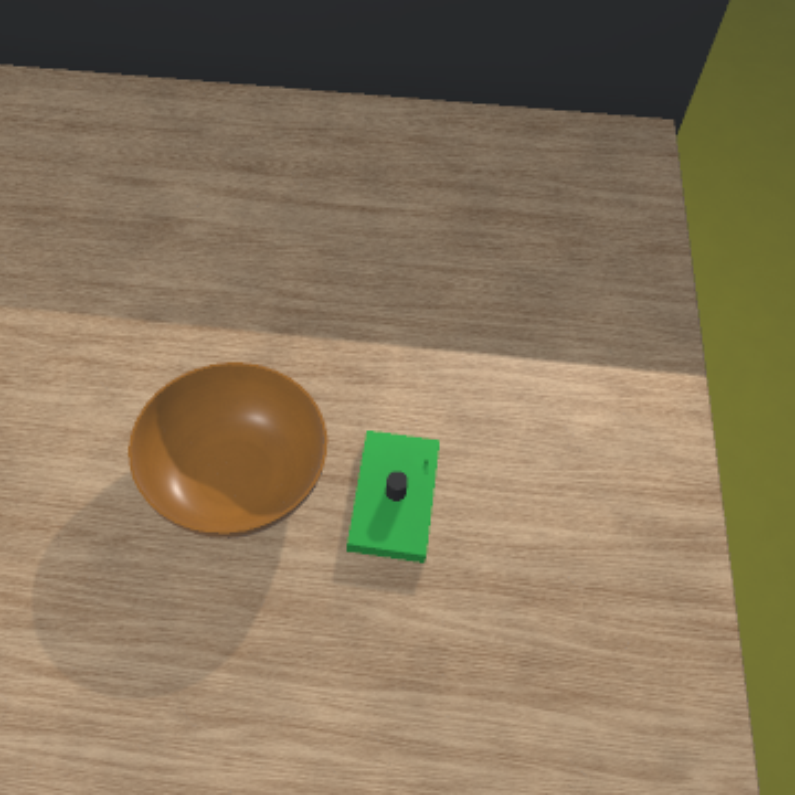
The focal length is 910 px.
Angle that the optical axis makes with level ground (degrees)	56
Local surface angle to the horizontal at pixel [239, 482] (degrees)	0
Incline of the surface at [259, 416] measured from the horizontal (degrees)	38
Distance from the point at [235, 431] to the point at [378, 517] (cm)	17.0
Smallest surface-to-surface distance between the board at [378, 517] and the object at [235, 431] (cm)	4.0
